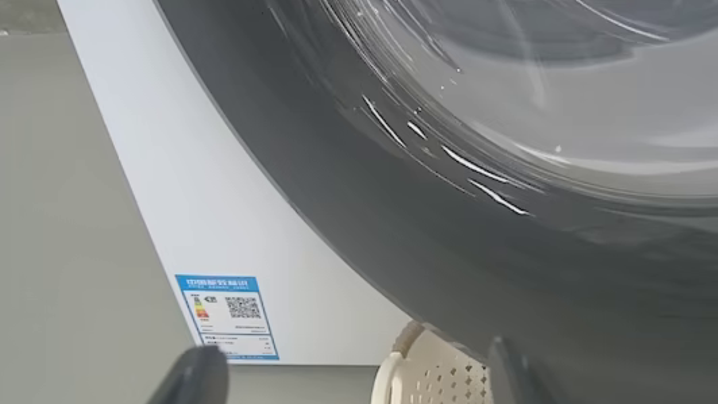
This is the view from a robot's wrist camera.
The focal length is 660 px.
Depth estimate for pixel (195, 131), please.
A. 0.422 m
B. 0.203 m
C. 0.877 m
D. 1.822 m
A
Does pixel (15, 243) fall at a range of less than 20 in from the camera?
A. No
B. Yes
A
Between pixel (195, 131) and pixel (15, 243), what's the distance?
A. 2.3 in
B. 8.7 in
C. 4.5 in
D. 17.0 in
D
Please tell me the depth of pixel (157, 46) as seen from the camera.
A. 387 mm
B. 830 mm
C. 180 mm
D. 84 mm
A
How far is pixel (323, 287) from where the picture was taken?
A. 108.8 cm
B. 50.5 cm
B
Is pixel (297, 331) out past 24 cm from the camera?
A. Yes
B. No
A
